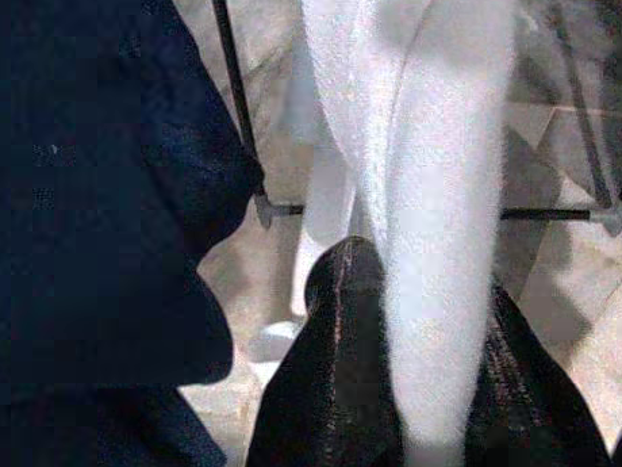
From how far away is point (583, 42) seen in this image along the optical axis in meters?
0.906

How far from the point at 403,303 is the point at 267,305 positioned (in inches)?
30.65

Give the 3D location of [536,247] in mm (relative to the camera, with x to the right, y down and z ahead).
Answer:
(332, 20, 779)

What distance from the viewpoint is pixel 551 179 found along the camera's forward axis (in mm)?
812

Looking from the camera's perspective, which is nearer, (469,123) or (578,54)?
(469,123)

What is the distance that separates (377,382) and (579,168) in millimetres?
862

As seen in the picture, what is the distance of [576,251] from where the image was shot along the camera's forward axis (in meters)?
0.763

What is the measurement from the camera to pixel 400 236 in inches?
2.39

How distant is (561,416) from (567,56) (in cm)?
99.4

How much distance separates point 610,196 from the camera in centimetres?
77.8

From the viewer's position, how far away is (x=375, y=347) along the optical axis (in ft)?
0.212

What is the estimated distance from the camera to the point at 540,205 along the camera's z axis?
2.616ft

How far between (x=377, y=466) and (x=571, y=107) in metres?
0.935

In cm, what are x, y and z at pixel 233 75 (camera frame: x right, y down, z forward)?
(-10.6, -21.7, 75.4)

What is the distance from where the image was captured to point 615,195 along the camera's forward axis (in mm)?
774

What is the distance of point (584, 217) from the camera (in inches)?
30.32

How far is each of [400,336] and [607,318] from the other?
2.554 ft

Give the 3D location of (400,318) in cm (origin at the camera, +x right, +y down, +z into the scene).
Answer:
(1.0, 0.9, 6.0)

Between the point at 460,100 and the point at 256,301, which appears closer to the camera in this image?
the point at 460,100

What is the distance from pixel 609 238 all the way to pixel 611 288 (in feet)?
0.253

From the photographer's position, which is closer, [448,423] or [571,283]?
[448,423]
